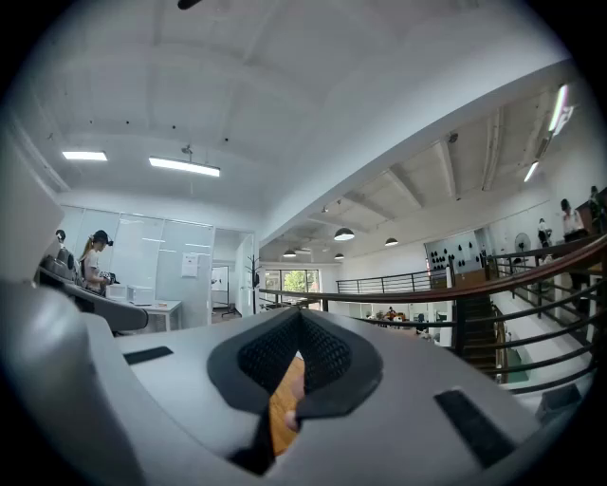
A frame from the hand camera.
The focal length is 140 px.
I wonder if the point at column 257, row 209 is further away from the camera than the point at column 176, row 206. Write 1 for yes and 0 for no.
1
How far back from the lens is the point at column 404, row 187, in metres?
Roughly 3.81 m.
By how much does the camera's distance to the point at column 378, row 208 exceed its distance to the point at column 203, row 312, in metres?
Roughly 2.65 m.
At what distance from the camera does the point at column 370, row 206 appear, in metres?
Roughly 4.77 m.
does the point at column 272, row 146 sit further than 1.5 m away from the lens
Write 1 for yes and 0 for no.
1
